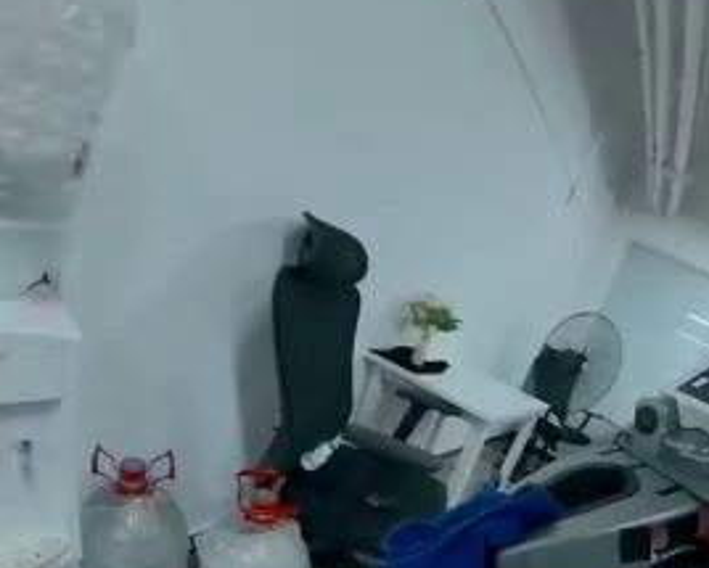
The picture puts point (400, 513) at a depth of 1.02 m.
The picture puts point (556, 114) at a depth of 2.15 m.
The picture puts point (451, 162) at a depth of 1.68 m.
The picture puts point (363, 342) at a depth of 1.62 m.
